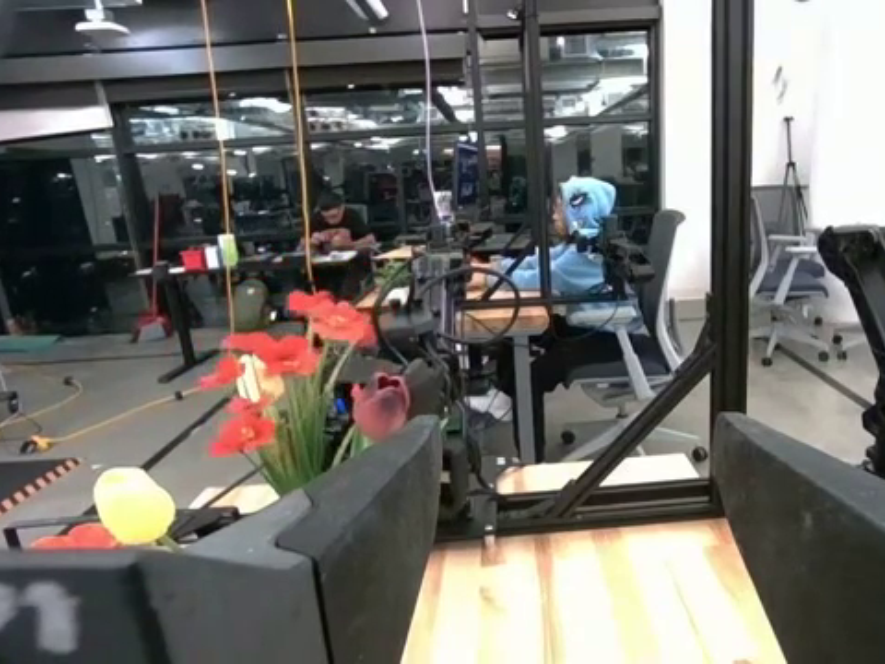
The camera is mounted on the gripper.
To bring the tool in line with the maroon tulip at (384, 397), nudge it left.
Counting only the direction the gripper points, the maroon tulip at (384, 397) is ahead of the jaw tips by 26.9 centimeters.
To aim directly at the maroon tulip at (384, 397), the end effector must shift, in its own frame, down.
